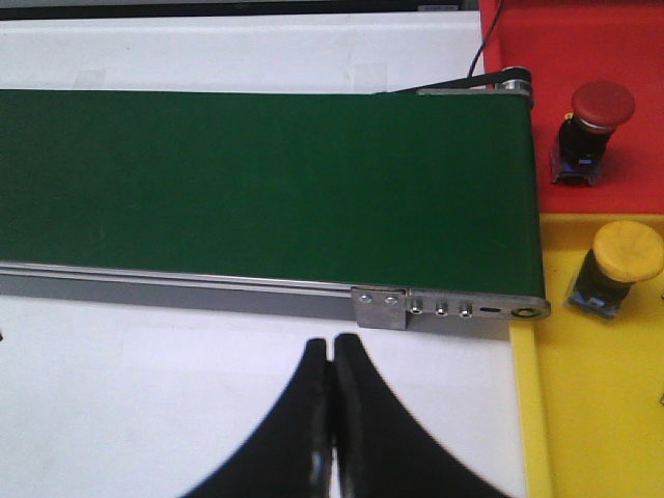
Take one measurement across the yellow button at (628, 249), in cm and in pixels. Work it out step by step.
Physical size ≈ 3.6 cm
Endpoints: (628, 221), (628, 281)
Size in pixels = 281 - 221 = 60 px
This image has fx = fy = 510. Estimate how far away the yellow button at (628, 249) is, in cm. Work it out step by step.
Depth = focal length * physical size / size in pixels = 510 * 3.6 / 60 = 30.6 cm
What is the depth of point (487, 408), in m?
0.335
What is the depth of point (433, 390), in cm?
34.4
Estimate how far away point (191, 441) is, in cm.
34.8
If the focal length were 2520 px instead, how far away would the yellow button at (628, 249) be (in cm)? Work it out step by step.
Depth = focal length * physical size / size in pixels = 2520 * 3.6 / 60 = 151.2 cm
